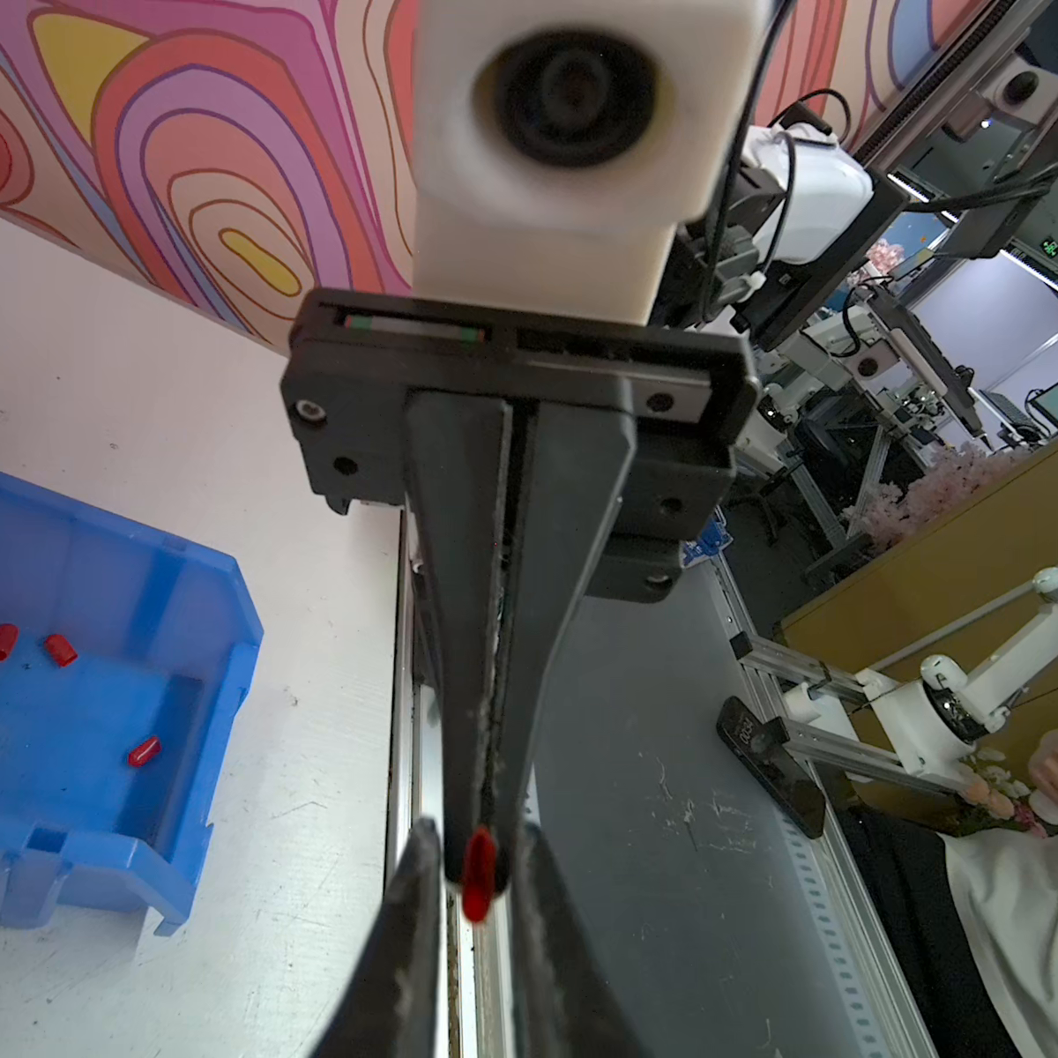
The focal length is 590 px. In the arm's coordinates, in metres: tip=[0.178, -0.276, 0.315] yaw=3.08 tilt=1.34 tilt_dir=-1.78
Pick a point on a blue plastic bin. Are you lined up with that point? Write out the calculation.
Blue plastic bin: pixel (209, 631)
Spot straight below the gripper: (473, 854)
Error right in the image: about -0.037 m
Error up in the image: about 0.188 m
Image right, in the arm's axes = (cos(yaw), sin(yaw)) = (cos(3.08), sin(3.08)) = (-0.998, 0.062)
Image up, in the arm's axes = (-sin(yaw), cos(yaw)) = (-0.062, -0.998)
Move = error right * image right + error up * image up = -0.037 * (-0.998, 0.062) + 0.188 * (-0.062, -0.998) = (0.025, -0.190) m
Goal = tip + move = (0.178, -0.276) + (0.025, -0.190) = (0.203, -0.466) m
Distance to move = sqrt(0.025^2 + (-0.190)^2) = 0.192 m
Lined up (within 0.02 m)? 0.192 >= 0.02, so no
